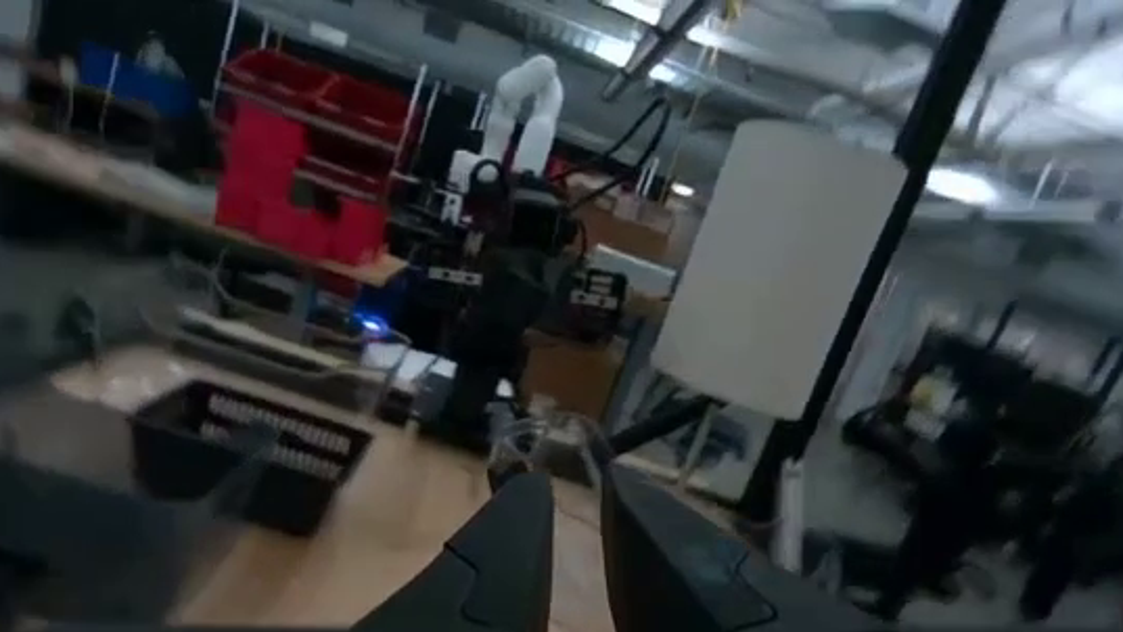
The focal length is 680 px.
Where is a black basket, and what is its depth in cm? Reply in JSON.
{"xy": [295, 474], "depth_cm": 46.6}
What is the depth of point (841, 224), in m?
0.580
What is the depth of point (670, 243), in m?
2.508
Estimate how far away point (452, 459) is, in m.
0.719
